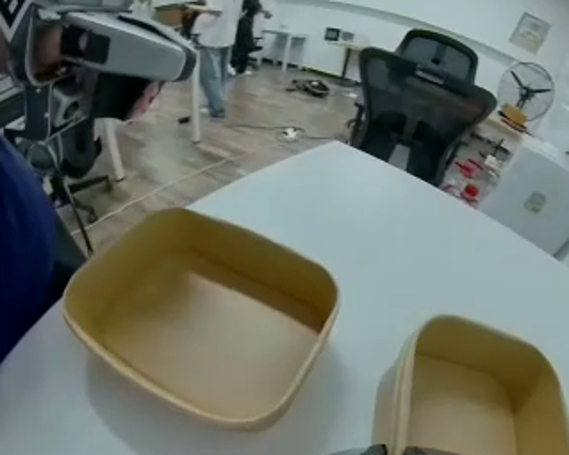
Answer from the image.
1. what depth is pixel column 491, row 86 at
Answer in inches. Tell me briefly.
From the lens, pixel column 491, row 86 is about 137.9 inches away.
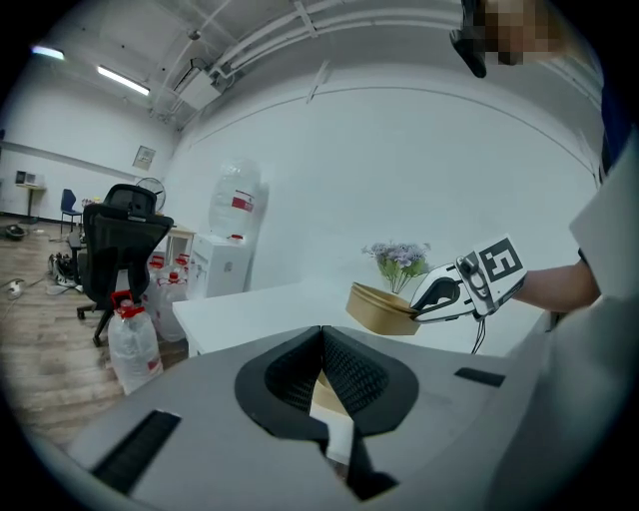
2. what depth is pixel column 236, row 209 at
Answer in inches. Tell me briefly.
From the lens, pixel column 236, row 209 is about 32.4 inches away.
